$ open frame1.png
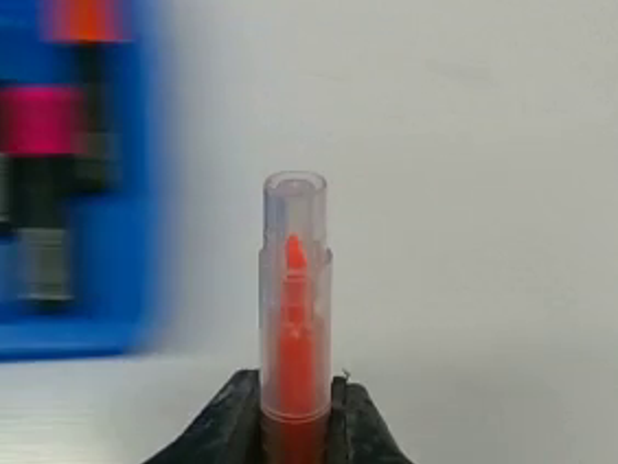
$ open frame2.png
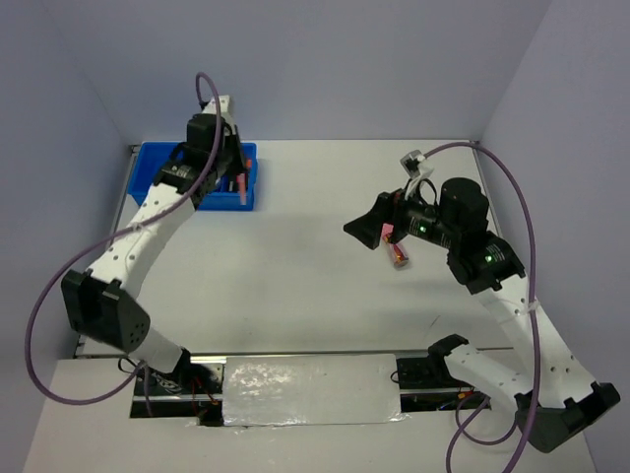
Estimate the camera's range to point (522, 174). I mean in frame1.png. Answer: roughly 18 inches
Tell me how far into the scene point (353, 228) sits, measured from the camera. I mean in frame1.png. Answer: roughly 17 inches
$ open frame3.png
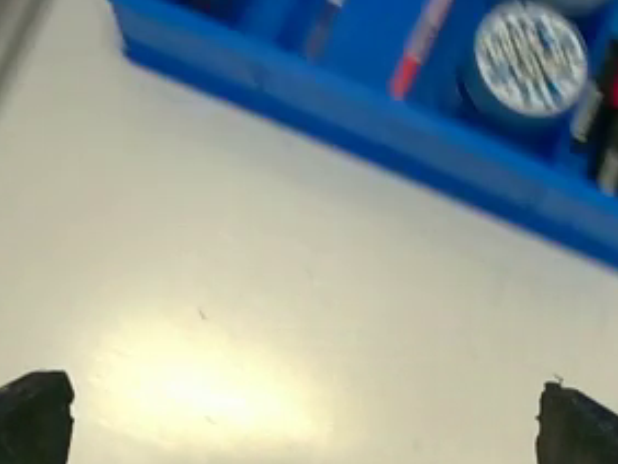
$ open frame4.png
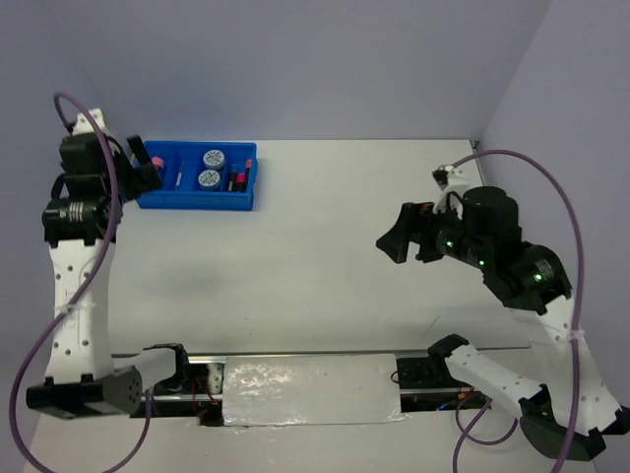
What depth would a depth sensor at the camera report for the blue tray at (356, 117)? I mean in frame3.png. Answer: roughly 18 inches
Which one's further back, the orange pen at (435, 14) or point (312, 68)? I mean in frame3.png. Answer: the orange pen at (435, 14)
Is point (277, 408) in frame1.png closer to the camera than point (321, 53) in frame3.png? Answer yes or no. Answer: yes
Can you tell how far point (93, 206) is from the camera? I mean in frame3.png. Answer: roughly 19 inches
